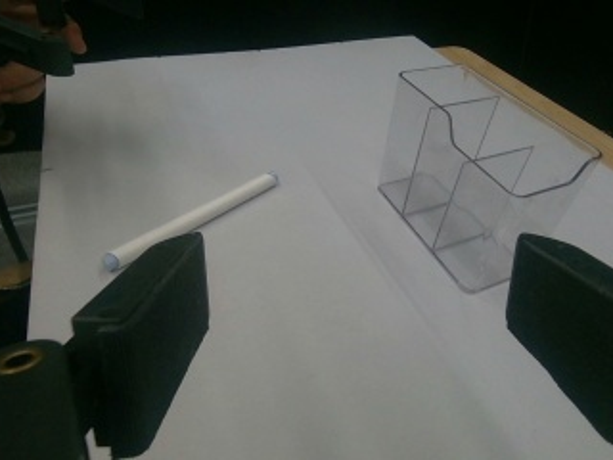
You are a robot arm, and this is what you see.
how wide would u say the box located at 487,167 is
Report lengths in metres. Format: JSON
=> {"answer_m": 0.130}
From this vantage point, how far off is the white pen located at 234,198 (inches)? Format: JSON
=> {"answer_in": 12.7}
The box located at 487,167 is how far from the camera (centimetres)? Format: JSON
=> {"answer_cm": 26.3}
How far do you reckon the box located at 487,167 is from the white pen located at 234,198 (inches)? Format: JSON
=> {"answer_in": 7.2}
